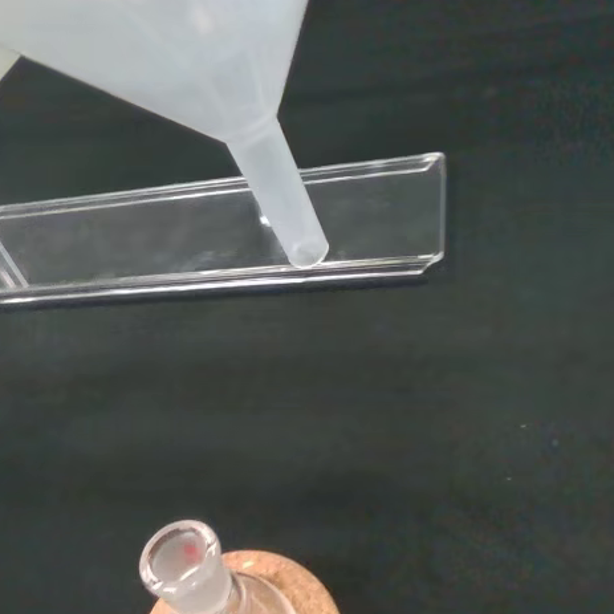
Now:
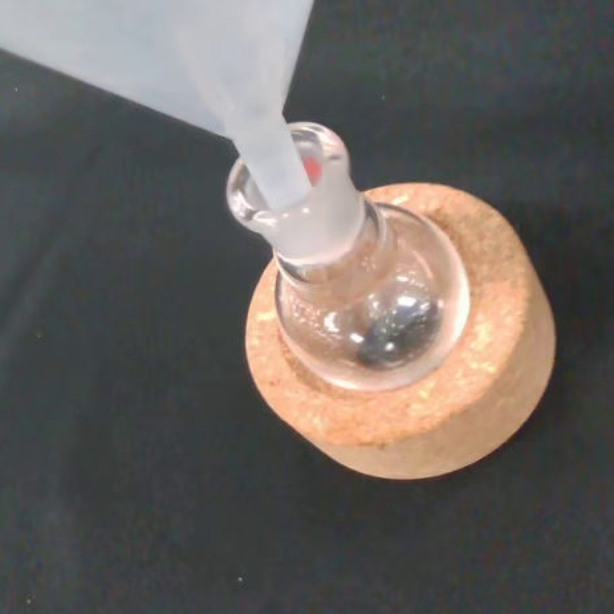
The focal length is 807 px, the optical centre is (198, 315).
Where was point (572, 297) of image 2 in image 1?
out of view
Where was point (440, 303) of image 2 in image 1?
out of view
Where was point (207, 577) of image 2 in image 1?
out of view
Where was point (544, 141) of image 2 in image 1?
[335, 512]
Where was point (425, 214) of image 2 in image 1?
[267, 577]
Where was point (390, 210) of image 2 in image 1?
[245, 577]
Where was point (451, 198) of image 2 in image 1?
[283, 565]
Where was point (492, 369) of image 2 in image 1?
out of view
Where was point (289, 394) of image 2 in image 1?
out of view
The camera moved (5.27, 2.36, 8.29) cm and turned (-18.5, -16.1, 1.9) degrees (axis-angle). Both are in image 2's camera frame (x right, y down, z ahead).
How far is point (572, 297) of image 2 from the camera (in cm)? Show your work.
Same point in image 1: out of view, so can't triangulate
Depth: about 22.1 cm
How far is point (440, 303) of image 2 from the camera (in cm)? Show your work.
Same point in image 1: out of view, so can't triangulate
Depth: about 19.9 cm
